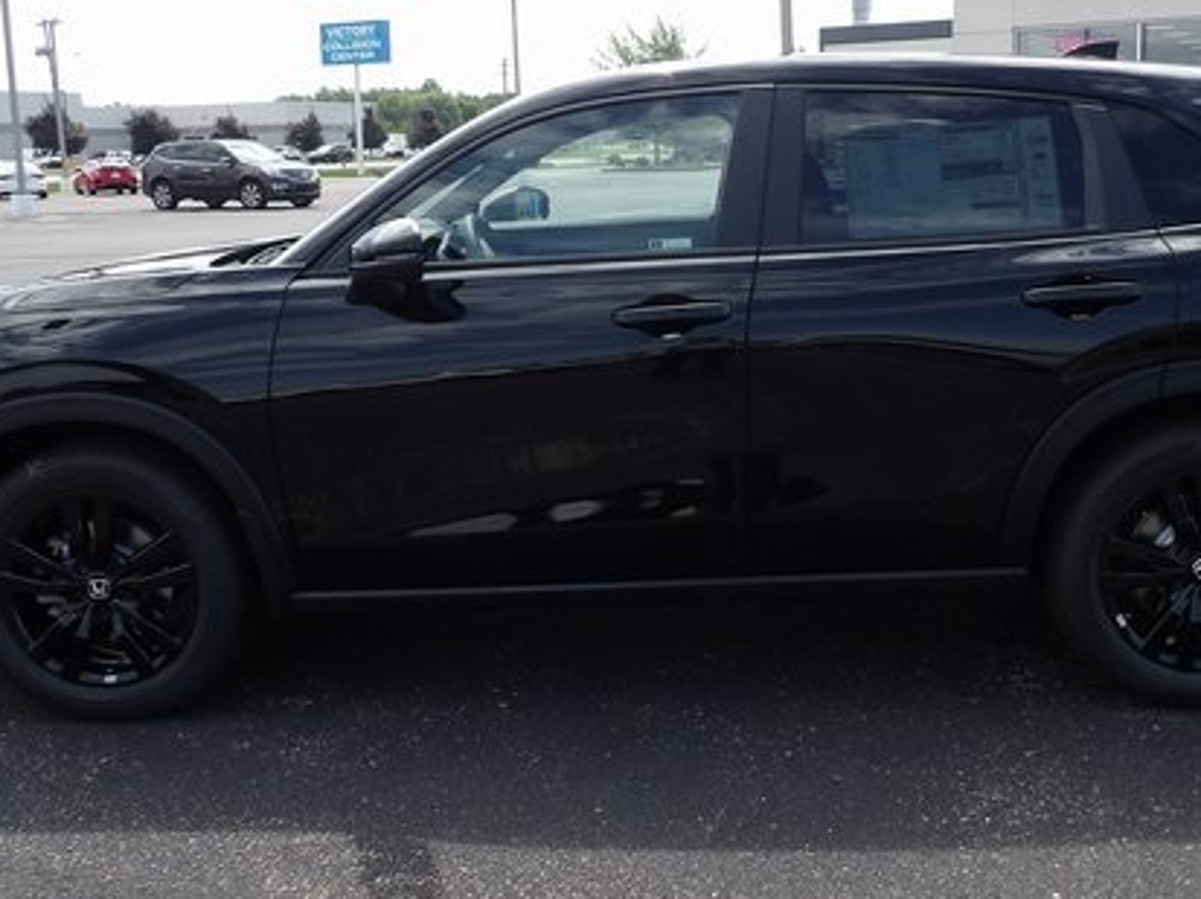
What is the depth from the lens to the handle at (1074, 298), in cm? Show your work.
Edges: (1022, 302), (1142, 294)
True size parallel to the image plane ≈ 27.5 cm
Size in the image = √((1142 − 1022)² + (302 − 294)²) = 120 px
Focal length ≈ 1290 px
Distance from the camera = focal length × true size ÷ size in the image = 1290 × 27.5 ÷ 120 = 295.6 cm
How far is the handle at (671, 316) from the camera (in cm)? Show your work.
Edges: (611, 319), (731, 314)
True size parallel to the image plane ≈ 28.2 cm
Size in the image = √((731 − 611)² + (319 − 314)²) = 120 px
Distance from the camera = focal length × true size ÷ size in the image = 1290 × 28.2 ÷ 120 = 303.1 cm
